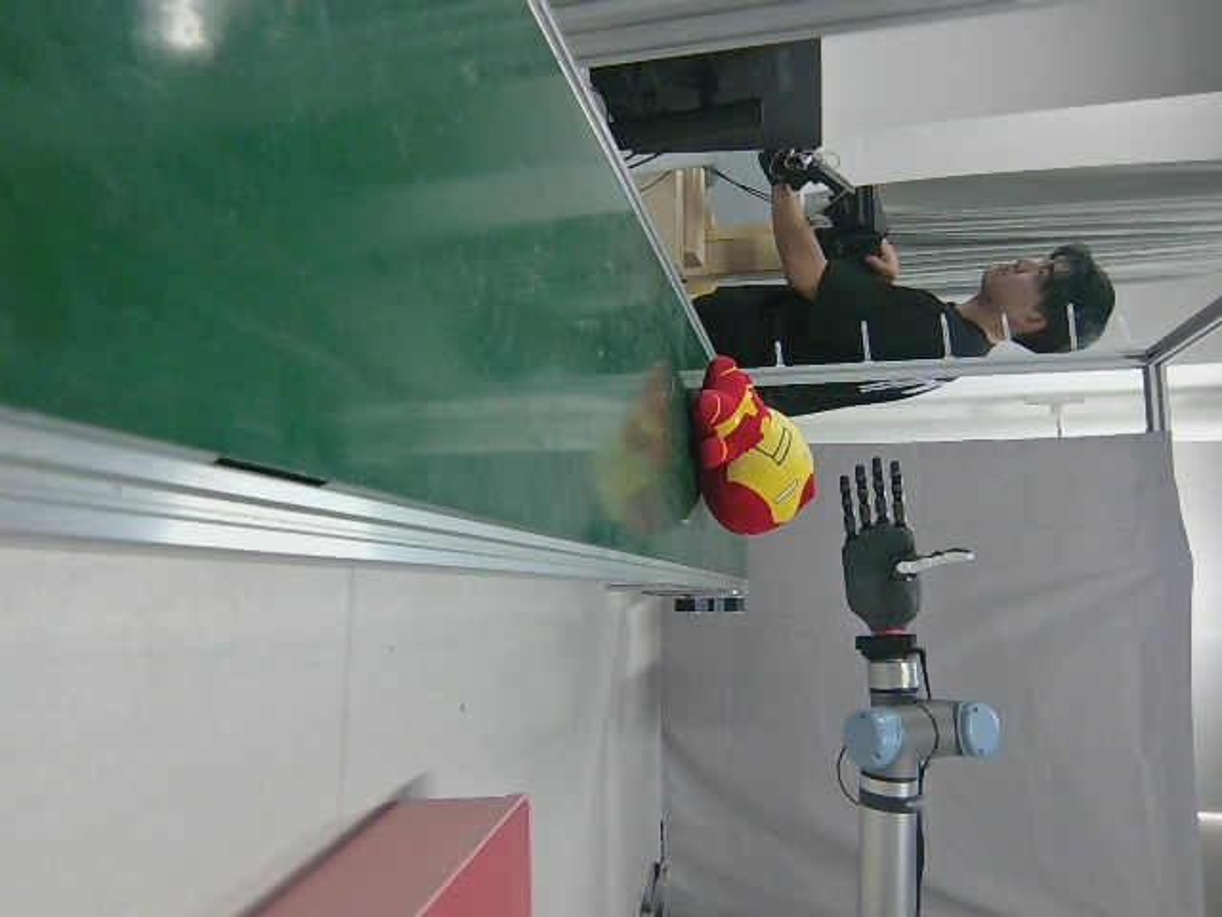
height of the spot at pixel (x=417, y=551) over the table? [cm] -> 0.0
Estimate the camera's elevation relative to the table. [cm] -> 12.7
